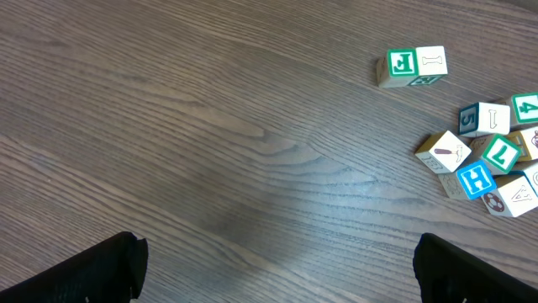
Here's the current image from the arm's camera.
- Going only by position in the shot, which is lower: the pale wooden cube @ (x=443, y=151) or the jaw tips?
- the jaw tips
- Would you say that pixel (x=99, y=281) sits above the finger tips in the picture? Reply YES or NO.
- NO
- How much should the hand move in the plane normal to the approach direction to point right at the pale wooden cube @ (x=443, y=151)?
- right by 170 mm / down by 44 mm
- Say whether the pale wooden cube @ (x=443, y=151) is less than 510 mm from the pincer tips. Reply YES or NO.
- YES
